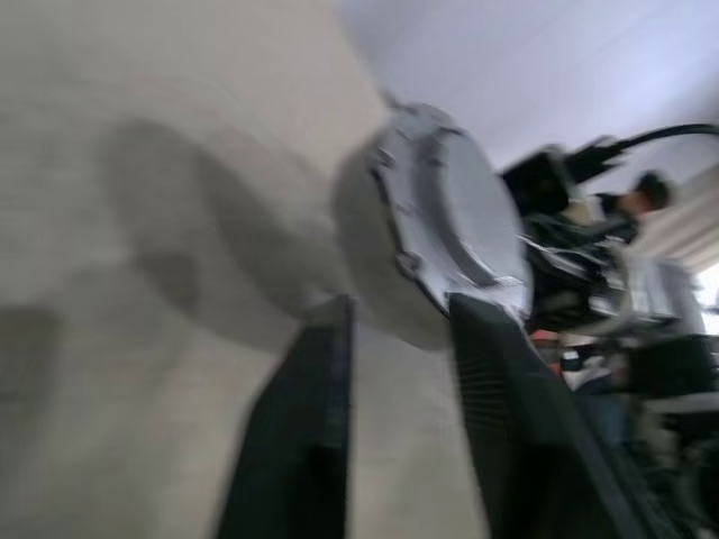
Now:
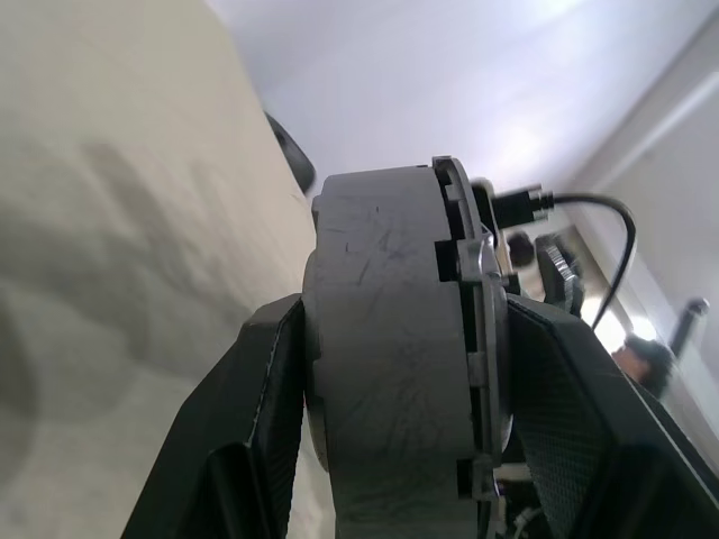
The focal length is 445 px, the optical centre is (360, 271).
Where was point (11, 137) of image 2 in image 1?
[223, 132]
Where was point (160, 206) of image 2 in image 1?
[325, 179]
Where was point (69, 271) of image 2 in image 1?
[276, 234]
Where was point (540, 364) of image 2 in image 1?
on the gripper
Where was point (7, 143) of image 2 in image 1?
[222, 136]
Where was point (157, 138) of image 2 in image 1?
[312, 120]
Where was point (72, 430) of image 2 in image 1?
hidden
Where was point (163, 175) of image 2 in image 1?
[322, 152]
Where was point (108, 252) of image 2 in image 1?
[298, 219]
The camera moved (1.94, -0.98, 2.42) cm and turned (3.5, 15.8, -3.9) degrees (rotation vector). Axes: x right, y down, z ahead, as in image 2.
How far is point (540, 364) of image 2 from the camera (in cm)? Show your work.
Match in image 1: it moves with the camera, so can't triangulate
Estimated depth ≈ 7.7 cm
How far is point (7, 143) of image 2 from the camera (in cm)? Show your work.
Match in image 1: (222, 136)
Lens distortion: too large to triangulate
Estimated depth ≈ 18.0 cm
